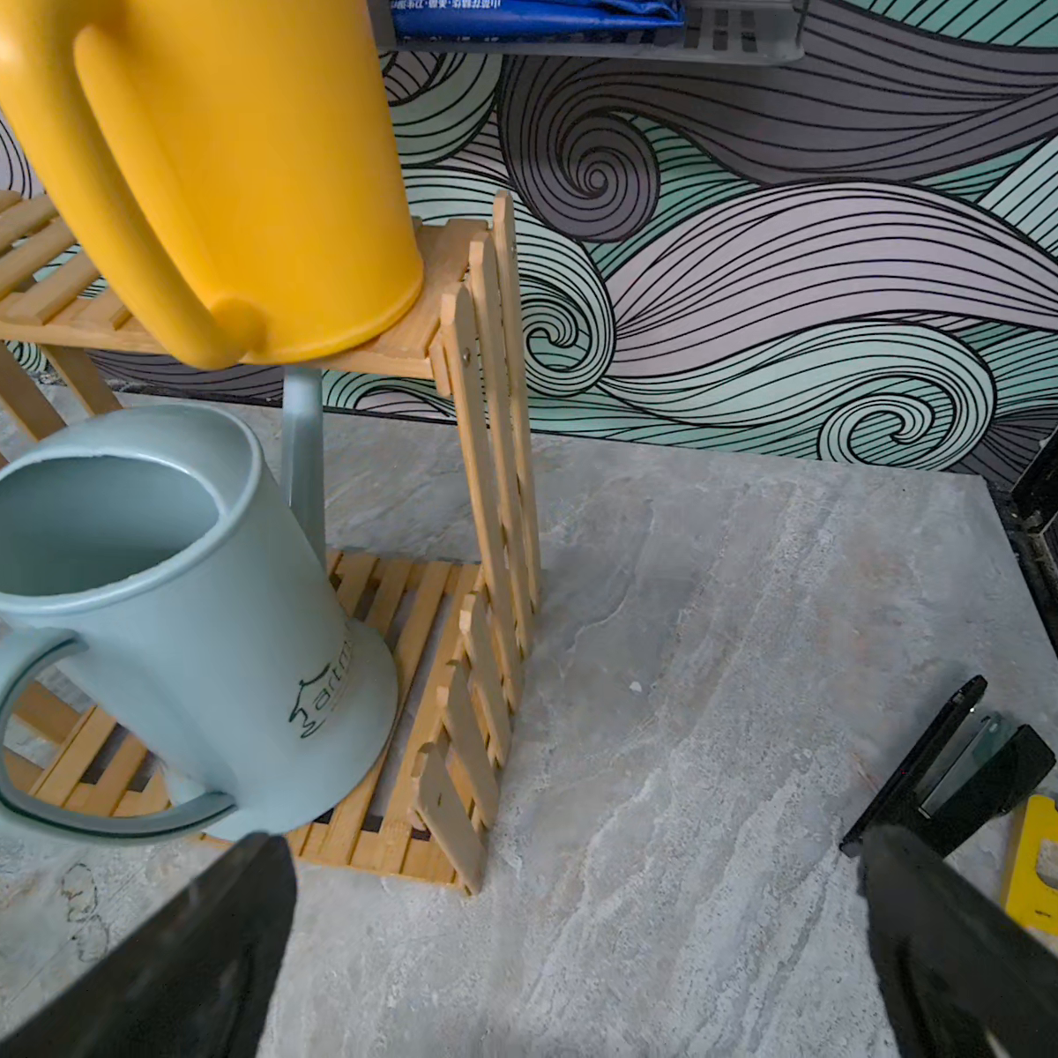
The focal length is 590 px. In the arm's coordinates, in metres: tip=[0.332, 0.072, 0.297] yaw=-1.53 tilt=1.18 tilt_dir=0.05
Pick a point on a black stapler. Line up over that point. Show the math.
Black stapler: at (958, 778)
Going straight down, the gripper lands at: (571, 1013)
Error right in the picture ≈ 0.241 m
Error up in the picture ≈ 0.110 m
Picture right, in the arm's axes = (cos(yaw), sin(yaw)) = (cos(-1.53), sin(-1.53)) = (0.041, -0.999)
Picture up, in the arm's axes = (-sin(yaw), cos(yaw)) = (0.999, 0.041)
Move = error right * picture right + error up * picture up = 0.241 * (0.041, -0.999) + 0.110 * (0.999, 0.041) = (0.120, -0.236) m
New position = tip + move = (0.332, 0.072) + (0.120, -0.236) = (0.452, -0.164) m
Length of the move = sqrt(0.120^2 + (-0.236)^2) = 0.265 m
Lined up to begin with (within 0.02 m)? 0.265 >= 0.02, so no
